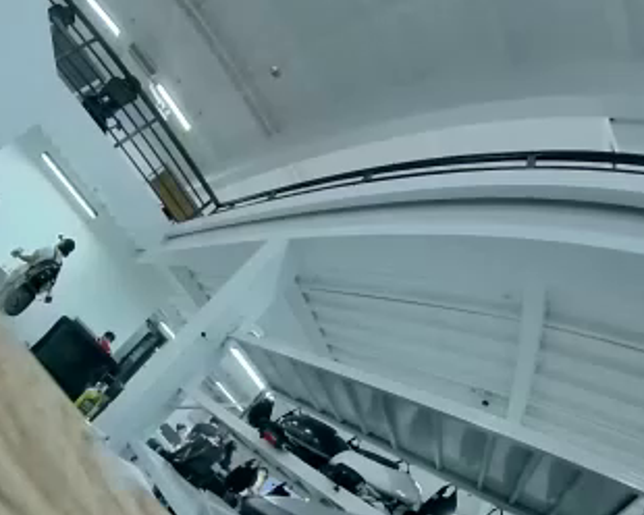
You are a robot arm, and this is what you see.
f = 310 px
Ranking the surface at (177, 468) and the surface at (248, 111) by depth, the farther comes out as the surface at (248, 111).
Ranking the surface at (445, 194) and the surface at (96, 148) by depth, the farther comes out as the surface at (96, 148).
Ranking the surface at (300, 341) and the surface at (133, 158) by depth, the farther comes out as the surface at (133, 158).
